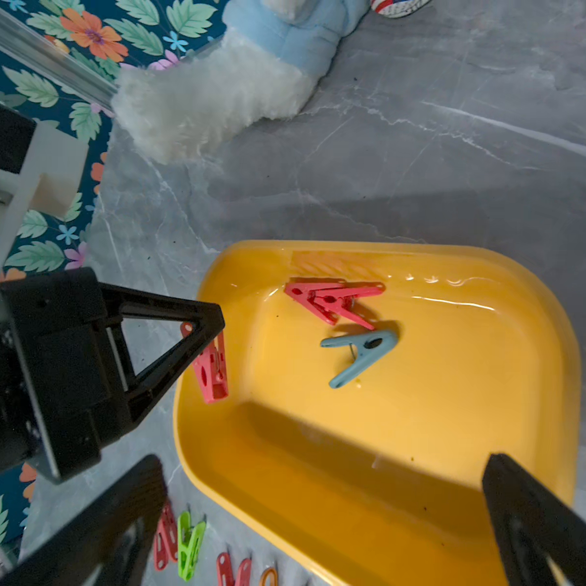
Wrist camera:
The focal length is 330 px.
Horizontal alignment with the red clothespin @ <212, 370> requires moving which way, left or right? Reply in plain English.
Answer: With the gripper as reference, the red clothespin @ <212, 370> sits to the left.
What's the camera's distance to the red clothespin @ <212, 370>? Reply in plain English.
Answer: The camera is separated from the red clothespin @ <212, 370> by 22.6 cm.
